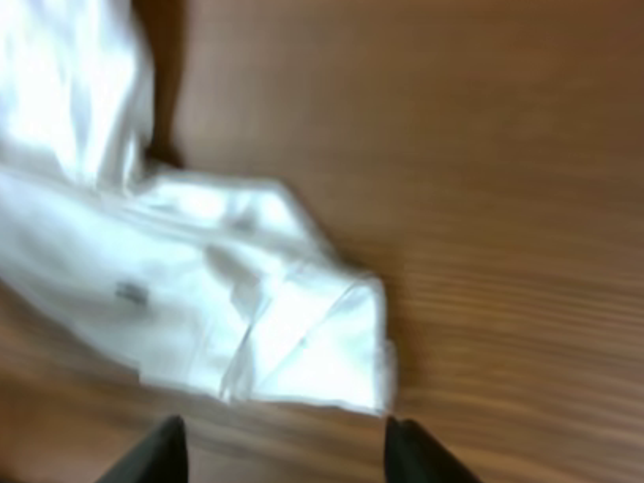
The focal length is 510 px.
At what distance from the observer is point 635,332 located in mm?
233

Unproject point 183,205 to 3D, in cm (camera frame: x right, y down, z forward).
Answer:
(-8.0, -2.0, 29.2)

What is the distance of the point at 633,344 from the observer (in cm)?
23.4

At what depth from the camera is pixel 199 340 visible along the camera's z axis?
1.003 feet

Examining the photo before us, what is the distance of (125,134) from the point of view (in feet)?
0.971

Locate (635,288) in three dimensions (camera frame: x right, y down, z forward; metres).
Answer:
(0.137, 0.021, 0.229)

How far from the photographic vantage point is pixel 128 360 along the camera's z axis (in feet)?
1.071

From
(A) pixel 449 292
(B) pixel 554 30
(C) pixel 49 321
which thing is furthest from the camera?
(C) pixel 49 321

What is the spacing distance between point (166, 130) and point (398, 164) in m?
0.133

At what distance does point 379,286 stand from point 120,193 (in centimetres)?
16.5

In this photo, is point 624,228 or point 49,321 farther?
point 49,321

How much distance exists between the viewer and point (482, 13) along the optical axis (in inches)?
9.00

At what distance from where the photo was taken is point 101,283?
1.055 ft

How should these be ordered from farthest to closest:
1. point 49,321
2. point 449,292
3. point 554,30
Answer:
1. point 49,321
2. point 449,292
3. point 554,30

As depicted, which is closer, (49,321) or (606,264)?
(606,264)

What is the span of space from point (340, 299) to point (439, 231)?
0.195 feet

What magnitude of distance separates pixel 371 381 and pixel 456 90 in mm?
149

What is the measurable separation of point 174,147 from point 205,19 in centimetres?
7.0

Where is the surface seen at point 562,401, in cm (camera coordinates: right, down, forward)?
(11.5, 7.7, 24.7)

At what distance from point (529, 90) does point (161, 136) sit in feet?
0.628

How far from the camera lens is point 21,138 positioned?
0.320 metres

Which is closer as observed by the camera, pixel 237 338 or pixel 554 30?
pixel 554 30

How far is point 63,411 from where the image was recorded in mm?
354
